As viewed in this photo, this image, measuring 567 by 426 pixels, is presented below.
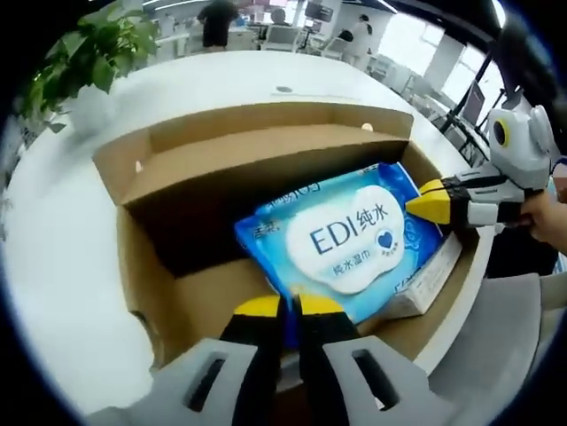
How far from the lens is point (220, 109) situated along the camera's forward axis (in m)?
0.207

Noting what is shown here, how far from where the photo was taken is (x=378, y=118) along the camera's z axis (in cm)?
22.5

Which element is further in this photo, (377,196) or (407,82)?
(407,82)

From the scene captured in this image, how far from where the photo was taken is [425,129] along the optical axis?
0.510 metres

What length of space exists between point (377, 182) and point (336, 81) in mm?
563

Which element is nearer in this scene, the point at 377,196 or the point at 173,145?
the point at 377,196

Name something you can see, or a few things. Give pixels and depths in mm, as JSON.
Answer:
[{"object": "open shoe box", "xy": [142, 266], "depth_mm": 79}, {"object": "wipes pack", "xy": [341, 240], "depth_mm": 132}]

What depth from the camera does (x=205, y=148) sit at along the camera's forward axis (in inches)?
6.52

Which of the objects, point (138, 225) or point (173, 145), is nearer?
point (138, 225)

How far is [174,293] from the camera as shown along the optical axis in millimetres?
118

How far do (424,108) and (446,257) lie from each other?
8.416ft

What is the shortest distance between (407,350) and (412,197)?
13.8cm

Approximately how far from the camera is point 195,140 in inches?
8.28

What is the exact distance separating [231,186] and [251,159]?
0.072 feet

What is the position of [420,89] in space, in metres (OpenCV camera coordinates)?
(3.048, -2.852, 2.868)

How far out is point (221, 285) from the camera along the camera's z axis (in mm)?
146

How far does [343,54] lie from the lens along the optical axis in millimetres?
2408

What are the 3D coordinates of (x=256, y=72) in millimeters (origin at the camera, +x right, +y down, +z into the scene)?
(-101, -414, 440)
